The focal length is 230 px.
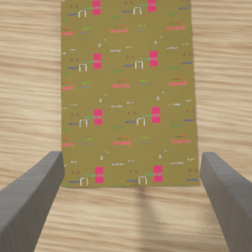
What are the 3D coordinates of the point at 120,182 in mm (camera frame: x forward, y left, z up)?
(241, 5, -58)

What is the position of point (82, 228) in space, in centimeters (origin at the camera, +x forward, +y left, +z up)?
(25.1, 4.6, -10.9)

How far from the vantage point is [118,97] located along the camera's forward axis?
24.8 centimetres

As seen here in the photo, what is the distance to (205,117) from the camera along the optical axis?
25.2cm

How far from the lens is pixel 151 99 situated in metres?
0.25

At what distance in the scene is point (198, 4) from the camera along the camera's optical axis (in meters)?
0.26

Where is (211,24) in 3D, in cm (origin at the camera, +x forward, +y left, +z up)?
(26.0, -9.6, 11.3)

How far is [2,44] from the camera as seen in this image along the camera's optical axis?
0.27 meters

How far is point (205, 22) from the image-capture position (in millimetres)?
261

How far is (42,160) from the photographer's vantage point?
108 mm

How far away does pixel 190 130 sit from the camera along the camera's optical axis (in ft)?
0.79

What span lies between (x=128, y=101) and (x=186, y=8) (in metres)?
0.12

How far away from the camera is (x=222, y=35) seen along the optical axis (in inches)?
10.17
